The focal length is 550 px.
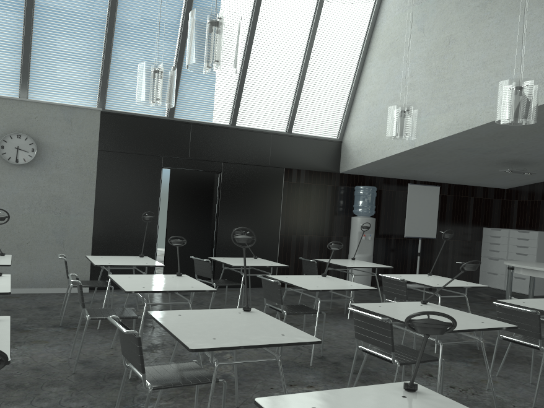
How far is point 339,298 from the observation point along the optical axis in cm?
832

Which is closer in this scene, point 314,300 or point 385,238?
point 314,300

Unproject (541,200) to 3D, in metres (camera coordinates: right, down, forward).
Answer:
(5.16, -0.07, 10.43)

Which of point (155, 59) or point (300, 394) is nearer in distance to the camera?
point (300, 394)

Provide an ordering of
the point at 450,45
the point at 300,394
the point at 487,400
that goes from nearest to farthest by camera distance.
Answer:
the point at 300,394 < the point at 487,400 < the point at 450,45

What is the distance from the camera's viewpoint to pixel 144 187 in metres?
8.09

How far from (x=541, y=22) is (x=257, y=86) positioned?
4.11m

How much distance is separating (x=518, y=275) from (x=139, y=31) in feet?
25.5

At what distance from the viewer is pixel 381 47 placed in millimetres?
8721

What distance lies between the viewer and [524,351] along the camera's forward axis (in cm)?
555

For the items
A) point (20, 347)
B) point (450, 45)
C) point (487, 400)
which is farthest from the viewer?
point (450, 45)

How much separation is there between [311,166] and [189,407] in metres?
6.16

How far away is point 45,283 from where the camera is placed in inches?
290

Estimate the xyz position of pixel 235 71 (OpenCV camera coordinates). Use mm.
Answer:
(-256, -939, 3924)

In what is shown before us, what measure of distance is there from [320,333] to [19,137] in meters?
4.56

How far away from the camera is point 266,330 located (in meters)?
2.96

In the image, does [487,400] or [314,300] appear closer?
[487,400]

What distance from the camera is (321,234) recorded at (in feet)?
30.7

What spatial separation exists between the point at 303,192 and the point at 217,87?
2233mm

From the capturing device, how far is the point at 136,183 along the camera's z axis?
8.04m

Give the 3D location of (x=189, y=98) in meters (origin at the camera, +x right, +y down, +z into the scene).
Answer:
(-1.22, -1.57, 8.24)

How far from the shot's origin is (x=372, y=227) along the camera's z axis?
924 centimetres

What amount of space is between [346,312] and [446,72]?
346 cm
